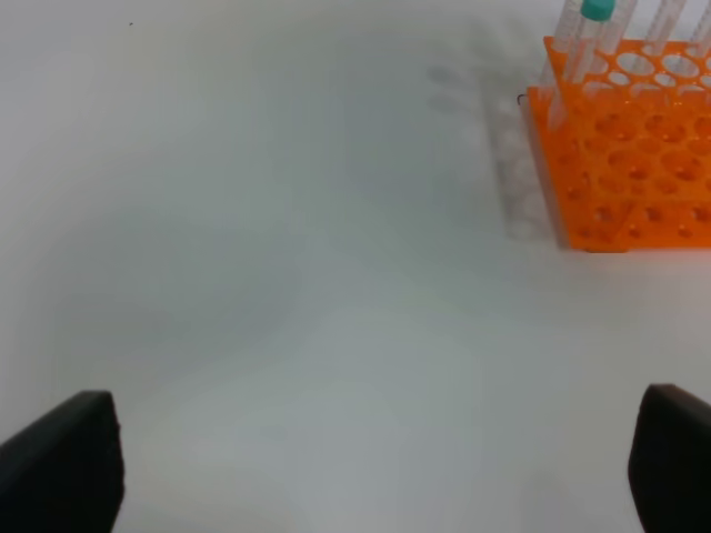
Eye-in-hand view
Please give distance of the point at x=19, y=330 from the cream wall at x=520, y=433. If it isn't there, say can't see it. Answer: can't see it
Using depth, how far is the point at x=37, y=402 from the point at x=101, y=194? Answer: 0.160 metres.
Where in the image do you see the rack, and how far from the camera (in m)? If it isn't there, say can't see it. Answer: x=628, y=167, 0.462 metres
